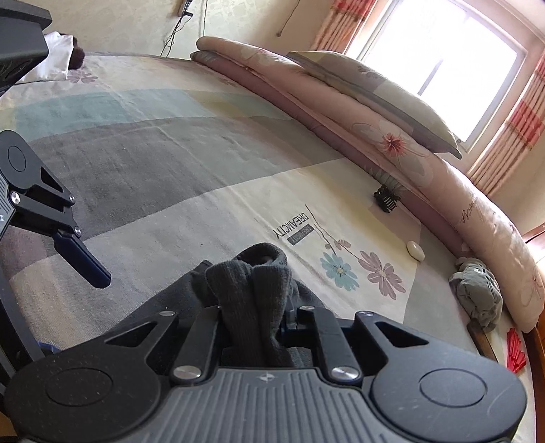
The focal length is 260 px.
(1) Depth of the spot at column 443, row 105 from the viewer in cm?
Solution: 196.9 centimeters
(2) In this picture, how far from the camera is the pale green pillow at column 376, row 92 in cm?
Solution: 80.8 centimeters
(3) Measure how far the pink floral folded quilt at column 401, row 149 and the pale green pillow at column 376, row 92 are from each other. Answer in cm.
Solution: 23.9 centimeters
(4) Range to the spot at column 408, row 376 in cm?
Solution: 4.9 centimeters
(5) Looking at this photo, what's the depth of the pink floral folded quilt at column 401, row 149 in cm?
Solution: 74.5 centimeters
